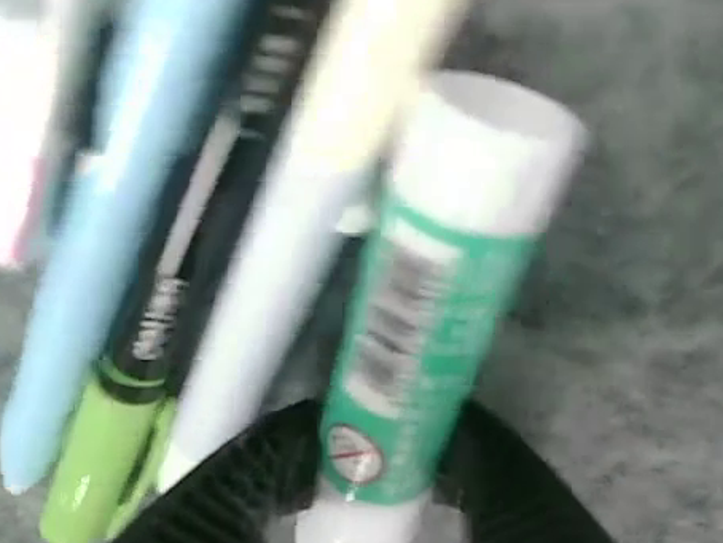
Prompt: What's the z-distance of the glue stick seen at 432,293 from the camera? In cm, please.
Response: 9 cm

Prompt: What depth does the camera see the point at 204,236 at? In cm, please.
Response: 10 cm

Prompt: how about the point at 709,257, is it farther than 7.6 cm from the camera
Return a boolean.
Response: true

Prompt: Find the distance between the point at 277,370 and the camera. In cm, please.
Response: 11 cm

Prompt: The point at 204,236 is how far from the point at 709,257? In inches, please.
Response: 3 in

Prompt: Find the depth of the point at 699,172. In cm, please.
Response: 9 cm

